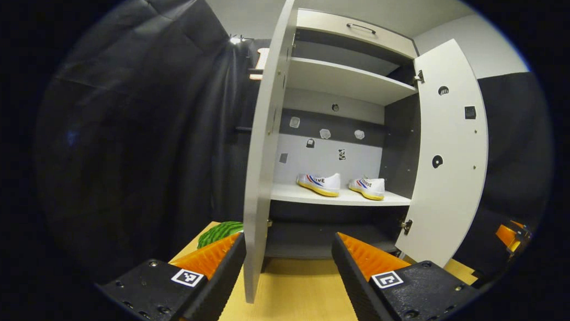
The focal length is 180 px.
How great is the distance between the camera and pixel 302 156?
70.2 cm

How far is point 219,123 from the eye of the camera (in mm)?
943

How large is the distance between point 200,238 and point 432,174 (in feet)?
2.55

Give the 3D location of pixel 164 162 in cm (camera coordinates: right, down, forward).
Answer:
(-49.2, 0.9, 59.4)

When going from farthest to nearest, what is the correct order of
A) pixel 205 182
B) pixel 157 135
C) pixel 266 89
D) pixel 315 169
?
pixel 205 182 → pixel 315 169 → pixel 157 135 → pixel 266 89

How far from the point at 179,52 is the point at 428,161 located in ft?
3.28

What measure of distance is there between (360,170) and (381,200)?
278 millimetres

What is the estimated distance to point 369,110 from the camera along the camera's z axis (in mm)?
688

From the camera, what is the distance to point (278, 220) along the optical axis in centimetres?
67.7

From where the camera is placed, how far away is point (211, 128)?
90.2 centimetres

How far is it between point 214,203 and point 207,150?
1.180 feet

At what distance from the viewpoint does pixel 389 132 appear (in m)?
0.64

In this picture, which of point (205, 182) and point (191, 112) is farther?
point (205, 182)

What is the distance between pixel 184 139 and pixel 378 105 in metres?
0.92

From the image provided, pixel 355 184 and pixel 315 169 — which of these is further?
pixel 315 169

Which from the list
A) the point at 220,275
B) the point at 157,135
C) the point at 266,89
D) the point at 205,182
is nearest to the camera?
the point at 220,275

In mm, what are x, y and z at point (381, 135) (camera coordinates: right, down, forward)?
(433, -129, 697)

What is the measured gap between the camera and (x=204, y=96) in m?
0.82

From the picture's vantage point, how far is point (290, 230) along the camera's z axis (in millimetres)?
595

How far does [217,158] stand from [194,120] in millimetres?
276

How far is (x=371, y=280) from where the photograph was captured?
0.209 ft

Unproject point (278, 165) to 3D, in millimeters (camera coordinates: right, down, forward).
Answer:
(-26, 25, 704)
